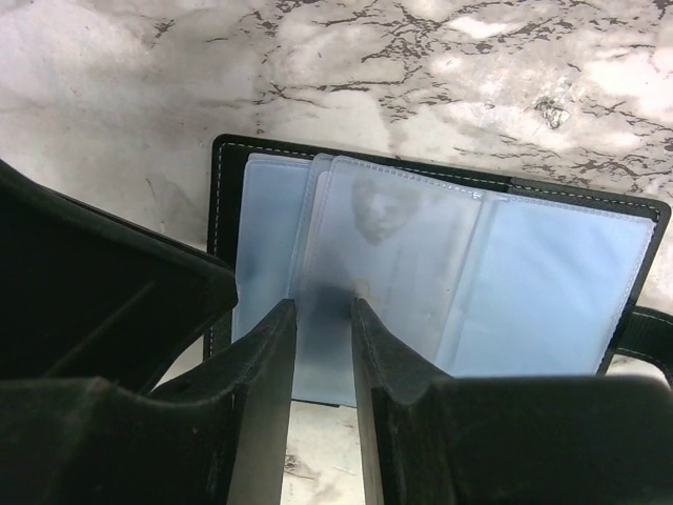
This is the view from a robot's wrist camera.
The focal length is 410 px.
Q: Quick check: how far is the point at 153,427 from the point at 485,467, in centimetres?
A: They're about 3.3 centimetres apart.
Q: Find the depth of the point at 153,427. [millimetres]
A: It's 43 millimetres away.
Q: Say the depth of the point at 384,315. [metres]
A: I'd say 0.152 metres.
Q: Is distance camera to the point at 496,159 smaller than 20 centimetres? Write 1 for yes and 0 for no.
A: 1
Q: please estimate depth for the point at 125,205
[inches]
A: Approximately 6.0 inches.
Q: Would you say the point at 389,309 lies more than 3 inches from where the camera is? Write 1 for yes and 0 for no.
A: 1
